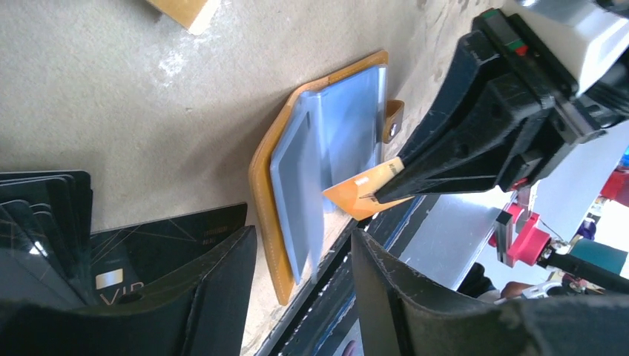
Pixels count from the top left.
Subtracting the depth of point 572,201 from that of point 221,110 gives -201.4 centimetres.
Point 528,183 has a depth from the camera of 20.0 centimetres.
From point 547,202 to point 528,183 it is 249.5 centimetres.
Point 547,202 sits 221.5 centimetres from the camera.
